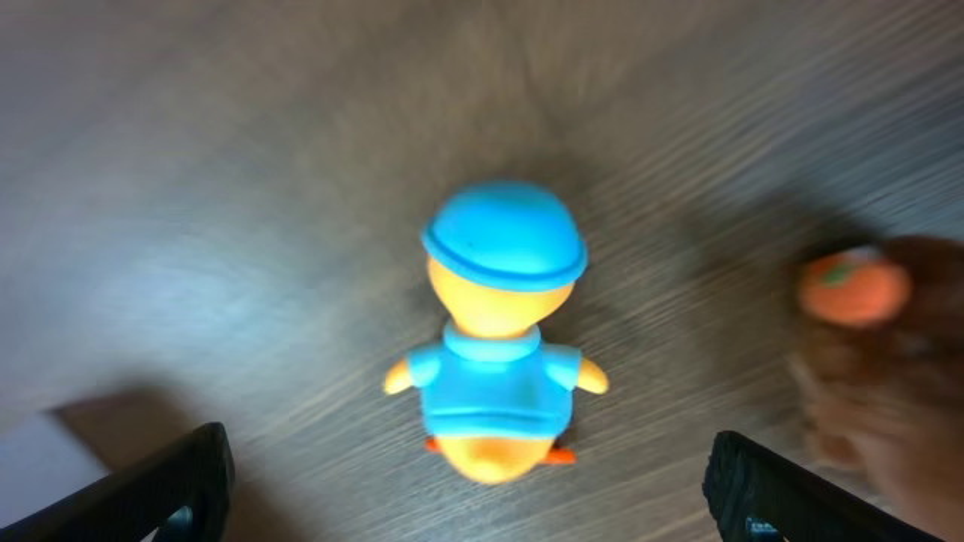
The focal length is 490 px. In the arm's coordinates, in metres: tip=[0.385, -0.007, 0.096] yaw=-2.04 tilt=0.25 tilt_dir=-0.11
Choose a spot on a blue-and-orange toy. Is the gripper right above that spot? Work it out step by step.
Blue-and-orange toy: at (497, 378)
Going straight down, the gripper lands at: (496, 334)
Offset right in the image ~ 0.001 m
Offset up in the image ~ -0.014 m
Image right, in the arm's axes = (cos(yaw), sin(yaw)) = (cos(-2.04), sin(-2.04)) = (-0.452, -0.892)
Image up, in the arm's axes = (-sin(yaw), cos(yaw)) = (0.892, -0.452)
Move = offset right * image right + offset up * image up = 0.001 * (-0.452, -0.892) + (-0.014) * (0.892, -0.452) = (-0.013, 0.005) m
Goal = tip + move = (0.385, -0.007) + (-0.013, 0.005) = (0.372, -0.002) m
Distance to move = sqrt((-0.013)**2 + 0.005**2) = 0.014 m
Lined up (within 0.02 m)? 0.014 < 0.02, so yes
